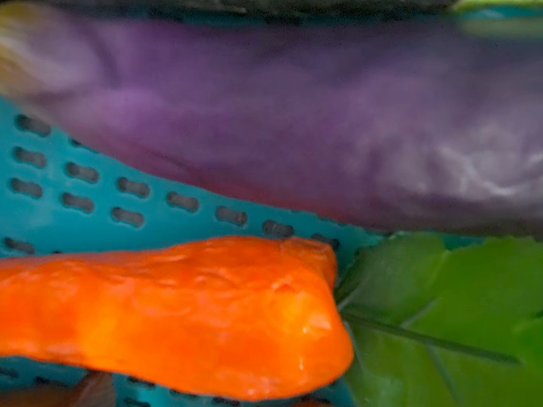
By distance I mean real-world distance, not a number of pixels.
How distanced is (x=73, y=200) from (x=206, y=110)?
0.07 m

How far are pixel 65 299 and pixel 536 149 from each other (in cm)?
9.6

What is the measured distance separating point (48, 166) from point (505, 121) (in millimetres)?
113

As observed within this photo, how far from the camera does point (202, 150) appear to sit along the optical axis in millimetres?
66

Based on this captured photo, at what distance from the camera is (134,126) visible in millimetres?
66

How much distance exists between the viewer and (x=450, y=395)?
75 millimetres

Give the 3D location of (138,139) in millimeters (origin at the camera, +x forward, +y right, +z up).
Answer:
(67, -26, 12)

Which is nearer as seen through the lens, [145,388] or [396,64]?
[396,64]

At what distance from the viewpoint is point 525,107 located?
5.9cm

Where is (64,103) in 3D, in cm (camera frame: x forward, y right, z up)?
(6.6, -4.0, 1.8)

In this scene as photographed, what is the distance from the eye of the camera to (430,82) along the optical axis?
0.198 feet

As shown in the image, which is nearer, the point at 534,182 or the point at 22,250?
the point at 534,182

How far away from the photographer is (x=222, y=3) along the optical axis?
0.225 feet

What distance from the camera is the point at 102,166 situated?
0.332ft

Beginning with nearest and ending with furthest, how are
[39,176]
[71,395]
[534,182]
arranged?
[534,182], [71,395], [39,176]

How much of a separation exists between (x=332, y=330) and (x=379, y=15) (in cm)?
6.3

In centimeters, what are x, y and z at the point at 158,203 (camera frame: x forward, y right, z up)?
(10.5, -3.4, 0.0)

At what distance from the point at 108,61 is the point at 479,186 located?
70 millimetres

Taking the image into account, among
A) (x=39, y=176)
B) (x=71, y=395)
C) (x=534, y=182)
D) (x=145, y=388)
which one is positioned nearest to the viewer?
(x=534, y=182)

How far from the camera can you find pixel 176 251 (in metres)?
0.08

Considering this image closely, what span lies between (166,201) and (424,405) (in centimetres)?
8.2

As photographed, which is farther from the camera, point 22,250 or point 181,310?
point 22,250

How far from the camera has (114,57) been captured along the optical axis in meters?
0.07
